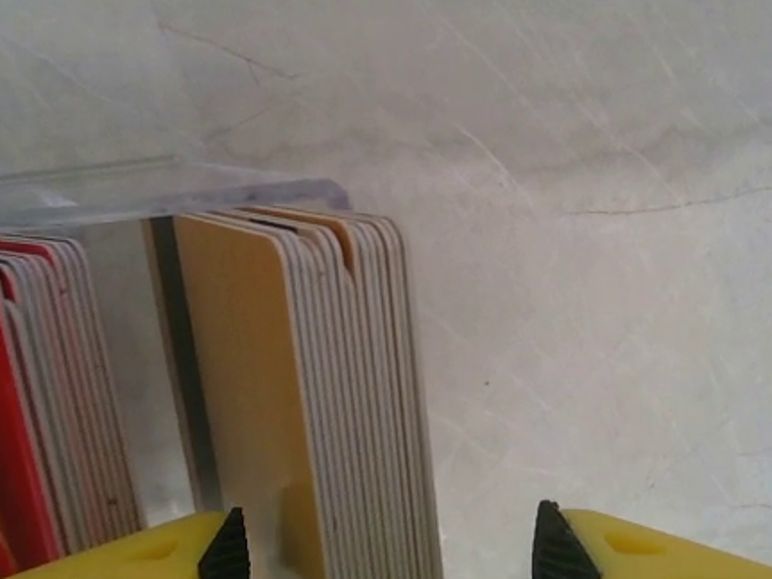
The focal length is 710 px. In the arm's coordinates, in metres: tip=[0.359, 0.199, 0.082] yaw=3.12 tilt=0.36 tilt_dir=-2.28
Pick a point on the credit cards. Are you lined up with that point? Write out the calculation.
Credit cards: at (334, 440)
Going straight down, the gripper lands at: (391, 547)
Error right in the image ~ -0.007 m
Error up in the image ~ 0.018 m
Image right, in the arm's axes = (cos(yaw), sin(yaw)) = (cos(3.12), sin(3.12)) = (-1.000, 0.022)
Image up, in the arm's axes = (-sin(yaw), cos(yaw)) = (-0.022, -1.000)
Move = error right * image right + error up * image up = -0.007 * (-1.000, 0.022) + 0.018 * (-0.022, -1.000) = (0.007, -0.018) m
Target = tip + move = (0.359, 0.199) + (0.007, -0.018) = (0.366, 0.181) m
Length of the move = sqrt(0.007**2 + (-0.018)**2) = 0.019 m
Lined up (within 0.02 m)? 0.019 < 0.02, so yes
